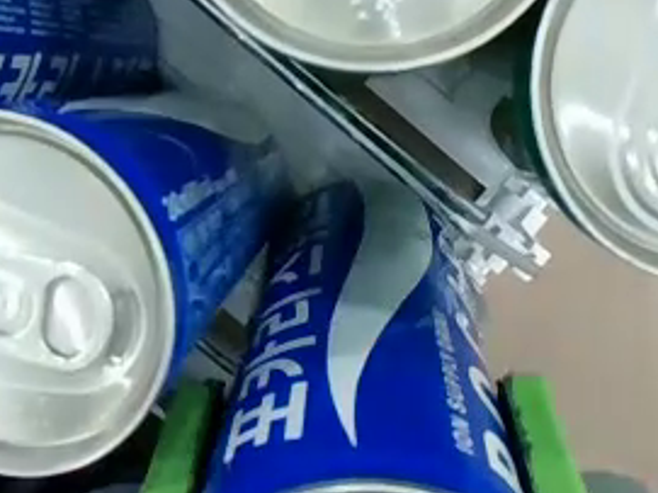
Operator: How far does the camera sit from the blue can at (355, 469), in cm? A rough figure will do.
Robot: 10 centimeters
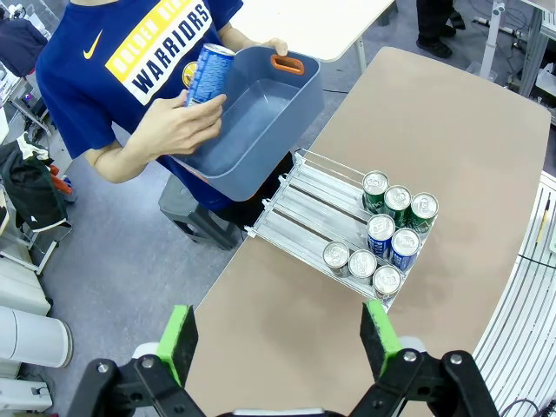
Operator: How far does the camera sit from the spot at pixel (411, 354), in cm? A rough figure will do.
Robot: 10 centimeters
